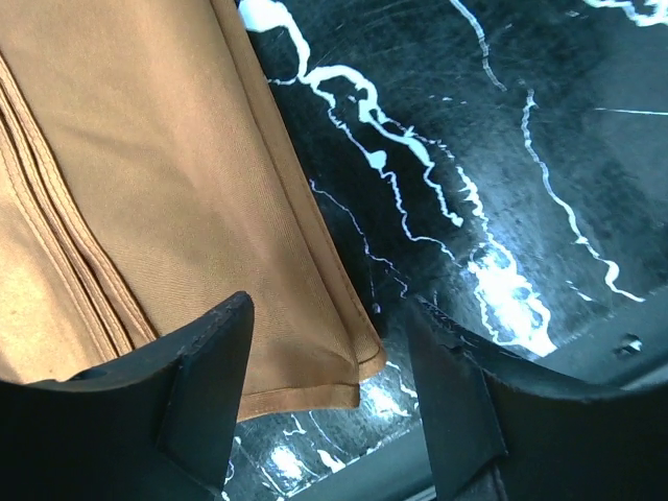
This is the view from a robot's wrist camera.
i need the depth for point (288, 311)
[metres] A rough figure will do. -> 0.16 m
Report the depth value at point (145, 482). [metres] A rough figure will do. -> 0.07 m
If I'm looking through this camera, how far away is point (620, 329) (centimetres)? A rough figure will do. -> 16 cm
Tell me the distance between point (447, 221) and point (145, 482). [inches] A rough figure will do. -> 5 in
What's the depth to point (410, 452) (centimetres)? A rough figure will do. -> 18 cm
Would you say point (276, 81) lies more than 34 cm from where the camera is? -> No
